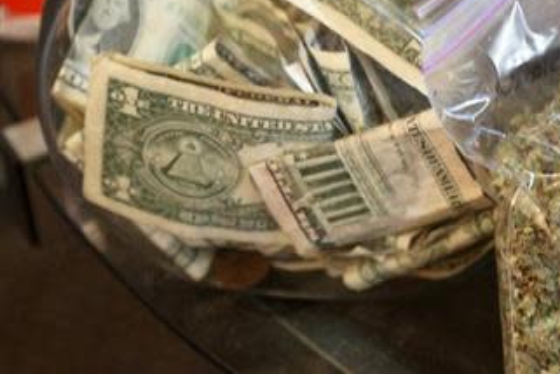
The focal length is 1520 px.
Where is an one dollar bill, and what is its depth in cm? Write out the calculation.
Location: (191, 149)
Endpoints: (86, 138), (330, 140)
Size in pixels = sqrt((330 - 86)^2 + (140 - 138)^2) = 244 px
Actual size ≈ 9.8 cm
Depth = focal length * actual size / size in pixels = 1520 * 9.8 / 244 = 61.0 cm
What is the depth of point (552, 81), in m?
0.565
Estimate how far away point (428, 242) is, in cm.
62.2
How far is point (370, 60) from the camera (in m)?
0.585
